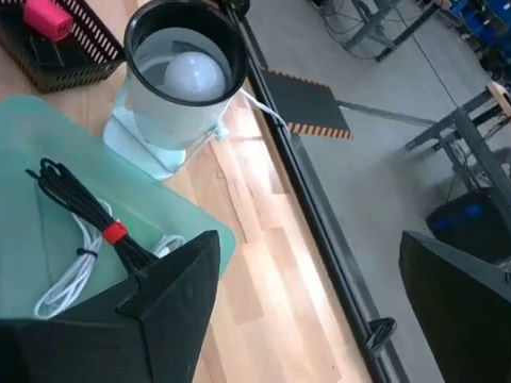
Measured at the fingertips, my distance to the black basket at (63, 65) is 440 millimeters.
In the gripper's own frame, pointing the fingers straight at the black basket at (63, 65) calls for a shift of 274 millimeters to the left and 50 millimeters up.
